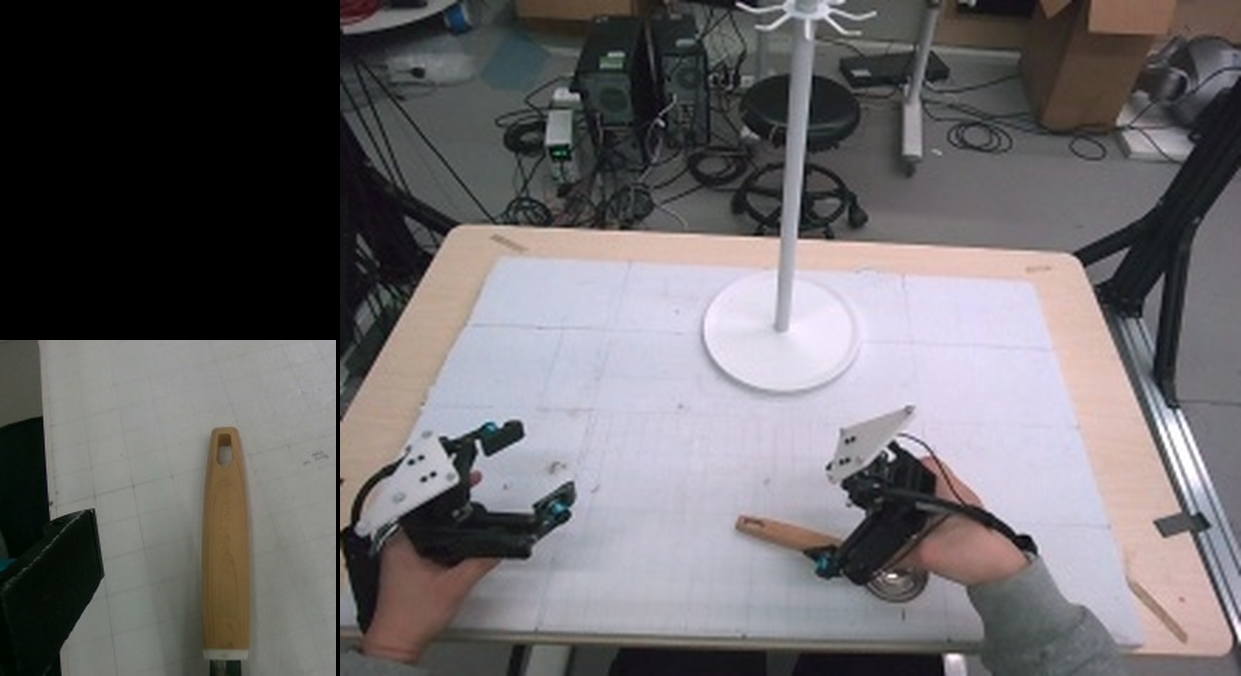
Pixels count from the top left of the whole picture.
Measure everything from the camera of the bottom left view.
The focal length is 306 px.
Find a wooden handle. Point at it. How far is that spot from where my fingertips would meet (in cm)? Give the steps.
Where the fingertips would meet: pixel (235, 525), depth: about 11.2 cm
Wooden handle: pixel (227, 543), depth: about 14.0 cm
Forward = object depth - fingertip depth = 14.0 - 11.2 = 2.8 cm
Right of the fingertips: about -0.1 cm
Down from the fingertips: about 1.0 cm
Total distance = sqrt(forward^2 + right^2 + down^2) = sqrt(2.8^2 + (-0.1)^2 + 1.0^2) = 3.0 cm
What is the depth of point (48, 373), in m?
0.22
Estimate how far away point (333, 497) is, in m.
0.17
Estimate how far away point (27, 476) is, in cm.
26.9
